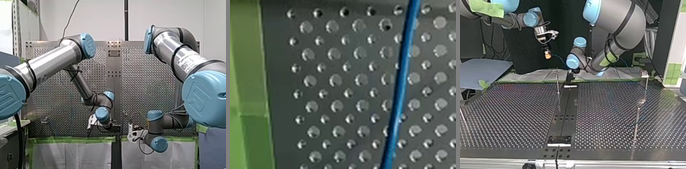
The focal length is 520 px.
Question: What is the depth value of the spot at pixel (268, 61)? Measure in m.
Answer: 0.407 metres

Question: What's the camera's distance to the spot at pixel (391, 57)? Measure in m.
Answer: 0.389 metres

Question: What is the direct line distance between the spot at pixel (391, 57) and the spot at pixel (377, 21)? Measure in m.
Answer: 0.028 metres

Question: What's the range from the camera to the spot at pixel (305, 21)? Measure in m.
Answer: 0.398 metres

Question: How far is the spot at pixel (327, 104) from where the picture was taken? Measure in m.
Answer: 0.403 metres

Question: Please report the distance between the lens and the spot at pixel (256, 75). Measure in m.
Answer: 0.410 metres

